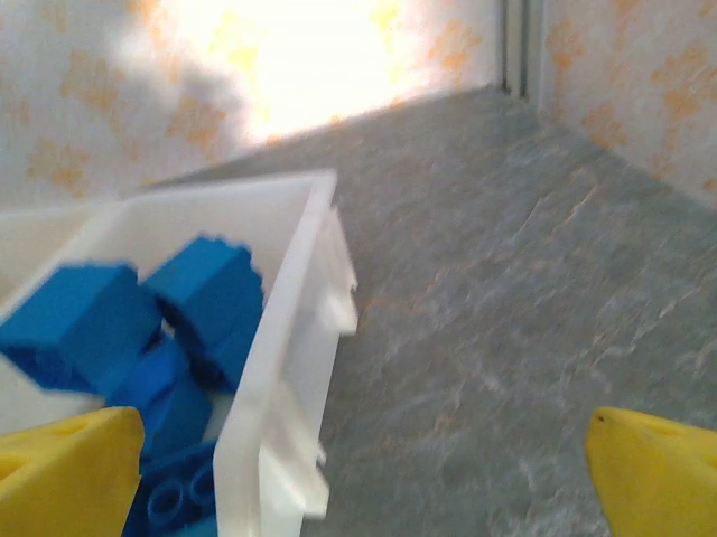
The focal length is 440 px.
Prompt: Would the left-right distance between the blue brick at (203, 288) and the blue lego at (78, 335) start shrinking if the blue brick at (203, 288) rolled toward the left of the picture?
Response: yes

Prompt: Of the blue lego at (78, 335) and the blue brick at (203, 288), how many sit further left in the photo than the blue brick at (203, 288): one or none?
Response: one

